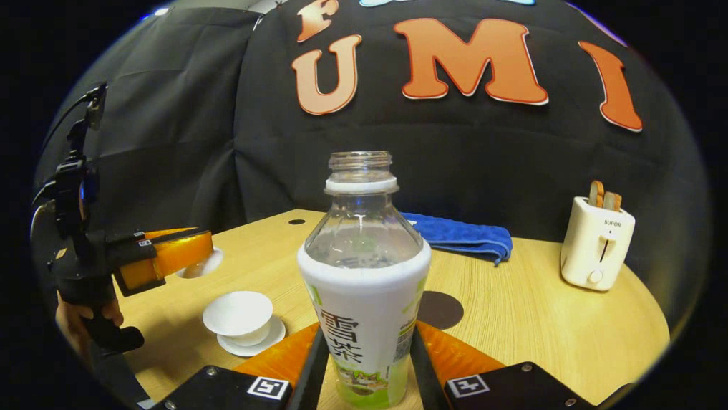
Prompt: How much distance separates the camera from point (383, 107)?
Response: about 51.7 cm

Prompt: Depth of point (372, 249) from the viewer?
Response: about 8.1 cm

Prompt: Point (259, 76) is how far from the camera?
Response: about 69.2 cm

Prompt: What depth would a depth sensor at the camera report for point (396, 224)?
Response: about 9.0 cm

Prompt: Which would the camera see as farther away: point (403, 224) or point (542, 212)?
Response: point (542, 212)

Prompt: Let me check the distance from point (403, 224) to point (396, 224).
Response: about 0.4 cm

